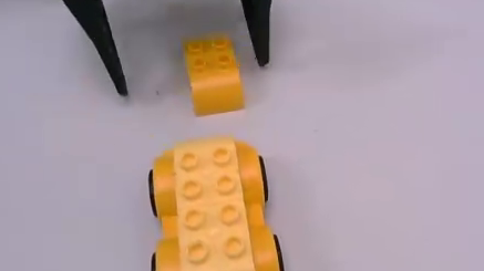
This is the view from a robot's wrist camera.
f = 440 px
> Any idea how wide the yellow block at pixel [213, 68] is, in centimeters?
That'd be about 3.1 centimeters.
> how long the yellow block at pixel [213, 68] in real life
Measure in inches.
Best guess, 2.0 inches.
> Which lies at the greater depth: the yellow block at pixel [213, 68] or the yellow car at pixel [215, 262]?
That's the yellow block.
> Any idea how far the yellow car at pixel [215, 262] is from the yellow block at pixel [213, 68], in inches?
About 5.3 inches, straight-line.
